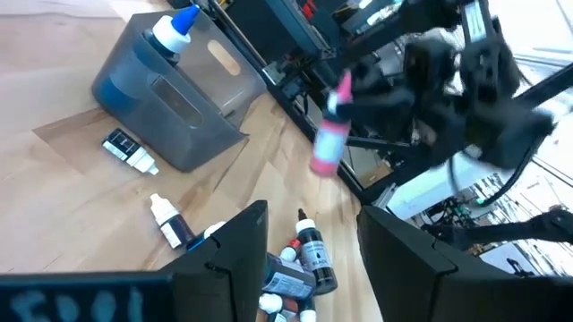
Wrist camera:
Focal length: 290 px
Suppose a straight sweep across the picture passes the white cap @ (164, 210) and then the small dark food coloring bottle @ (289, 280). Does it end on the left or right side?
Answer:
right
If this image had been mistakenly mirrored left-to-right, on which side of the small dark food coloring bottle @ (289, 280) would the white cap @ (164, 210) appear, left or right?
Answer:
right
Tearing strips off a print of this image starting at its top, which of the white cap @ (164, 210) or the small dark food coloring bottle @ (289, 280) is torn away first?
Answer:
the white cap
